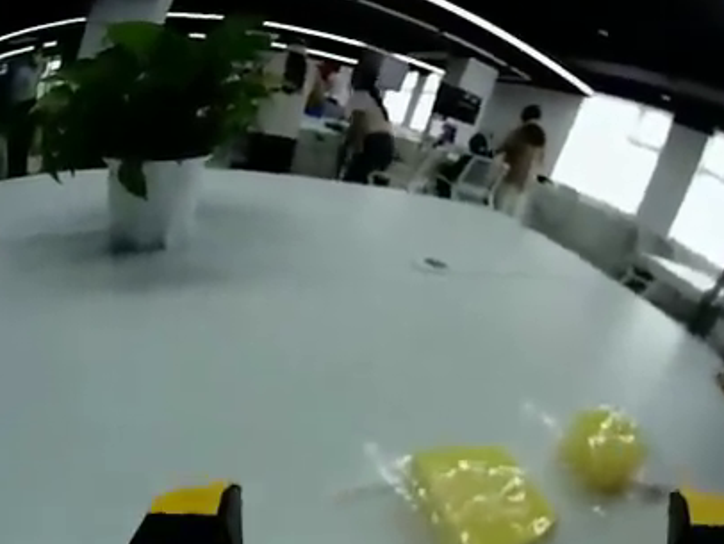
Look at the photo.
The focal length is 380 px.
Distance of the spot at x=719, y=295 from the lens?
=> Relative to the camera, the spot at x=719, y=295 sits at a depth of 0.713 m.
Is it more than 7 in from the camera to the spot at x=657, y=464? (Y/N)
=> Y
